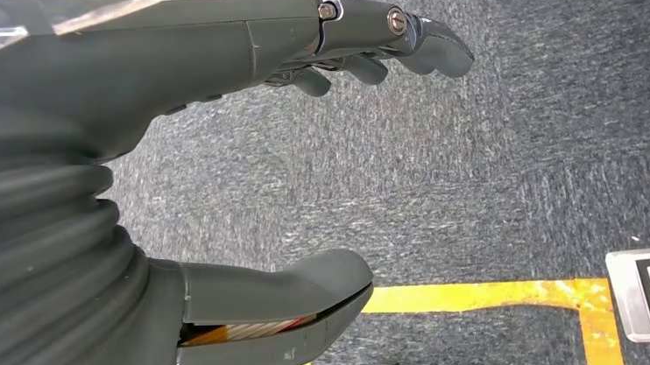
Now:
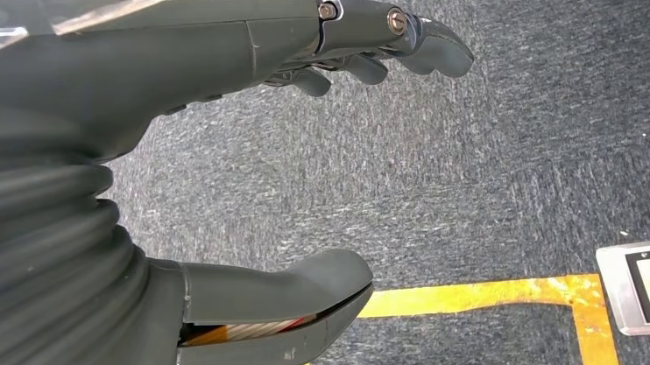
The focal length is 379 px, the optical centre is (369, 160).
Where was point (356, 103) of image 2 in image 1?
[366, 96]
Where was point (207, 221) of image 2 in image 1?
[212, 210]
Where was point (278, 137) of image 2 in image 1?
[285, 128]
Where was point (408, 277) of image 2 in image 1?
[413, 274]
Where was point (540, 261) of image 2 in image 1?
[548, 263]
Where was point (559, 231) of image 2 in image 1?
[568, 234]
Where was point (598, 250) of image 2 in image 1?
[608, 255]
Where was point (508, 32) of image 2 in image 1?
[523, 29]
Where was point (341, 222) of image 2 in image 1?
[347, 216]
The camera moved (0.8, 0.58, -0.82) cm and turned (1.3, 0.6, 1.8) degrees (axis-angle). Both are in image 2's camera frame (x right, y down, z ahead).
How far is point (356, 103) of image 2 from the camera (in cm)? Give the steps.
In image 1: (366, 96)
Lens distortion: small
Without the rotation = (366, 96) rotated by (-1.3, -0.6, -1.8) degrees = (360, 105)
Disparity in x = 360 - 356 = 4 px, too small to triangulate
Estimated depth ≈ 85.0 cm
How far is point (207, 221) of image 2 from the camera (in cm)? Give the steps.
In image 1: (212, 210)
Lens distortion: small
Without the rotation = (212, 210) rotated by (-1.3, -0.6, -1.8) degrees = (209, 224)
Disparity in y = 224 - 221 = 3 px, too small to triangulate
Estimated depth ≈ 91.1 cm
